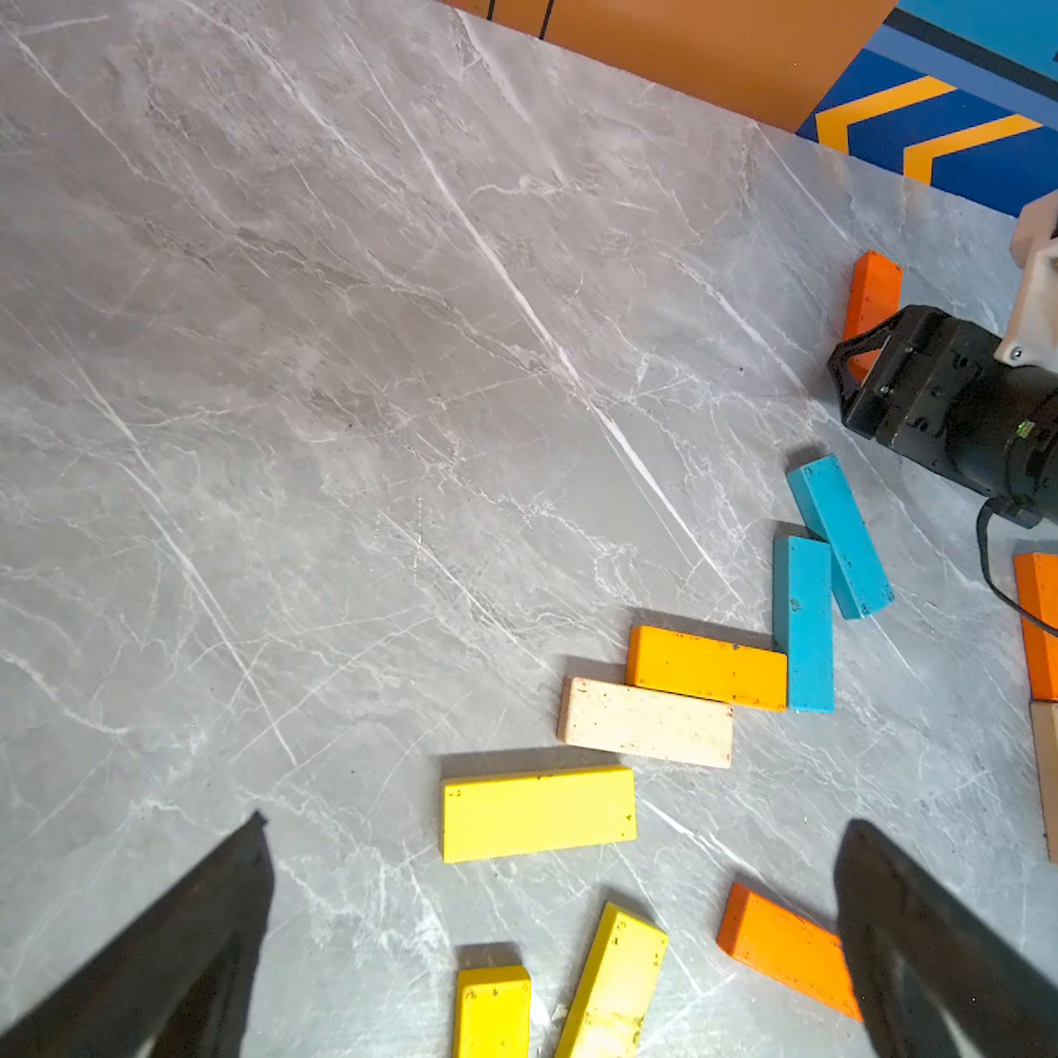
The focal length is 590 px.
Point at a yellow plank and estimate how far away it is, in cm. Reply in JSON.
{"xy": [492, 994], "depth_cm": 24.2}
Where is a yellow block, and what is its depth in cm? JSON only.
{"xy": [551, 809], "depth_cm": 26.3}
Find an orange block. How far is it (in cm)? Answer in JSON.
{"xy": [768, 938], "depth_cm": 28.2}
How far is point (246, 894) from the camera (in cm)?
8.4
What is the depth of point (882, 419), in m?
0.32
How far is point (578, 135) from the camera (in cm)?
36.7
